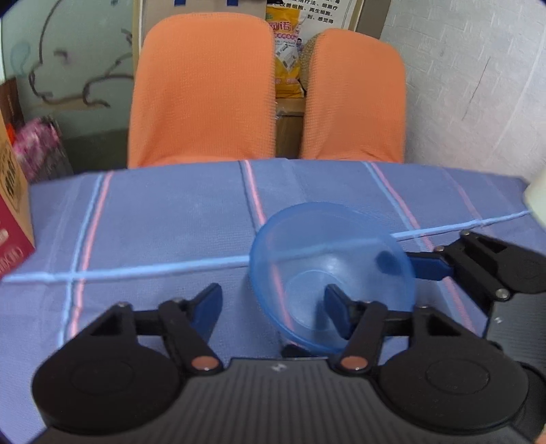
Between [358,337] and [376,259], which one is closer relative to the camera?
[358,337]

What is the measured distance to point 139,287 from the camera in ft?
0.485

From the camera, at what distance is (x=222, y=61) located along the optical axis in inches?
19.52

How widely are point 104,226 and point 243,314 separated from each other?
13.4cm

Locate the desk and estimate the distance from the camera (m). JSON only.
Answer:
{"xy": [164, 219], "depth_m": 0.188}

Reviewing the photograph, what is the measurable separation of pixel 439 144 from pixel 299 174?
777mm

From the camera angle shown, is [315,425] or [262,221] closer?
[315,425]

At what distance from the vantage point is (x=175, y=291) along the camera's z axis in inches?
5.98

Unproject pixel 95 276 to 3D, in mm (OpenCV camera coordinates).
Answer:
(-133, 35, 143)

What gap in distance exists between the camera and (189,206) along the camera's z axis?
0.661 feet

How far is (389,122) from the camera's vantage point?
0.727 meters

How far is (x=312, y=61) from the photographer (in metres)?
0.585

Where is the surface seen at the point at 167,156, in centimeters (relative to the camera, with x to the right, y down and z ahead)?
(-30.1, -18.4, 60.2)

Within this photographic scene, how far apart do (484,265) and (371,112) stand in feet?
2.296

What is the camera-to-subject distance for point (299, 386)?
5.2 cm

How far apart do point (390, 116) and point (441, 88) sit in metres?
0.260

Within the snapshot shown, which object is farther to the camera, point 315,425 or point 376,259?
point 376,259

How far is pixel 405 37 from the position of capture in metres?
0.754

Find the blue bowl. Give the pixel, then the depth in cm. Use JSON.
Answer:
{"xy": [328, 270], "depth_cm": 15.3}
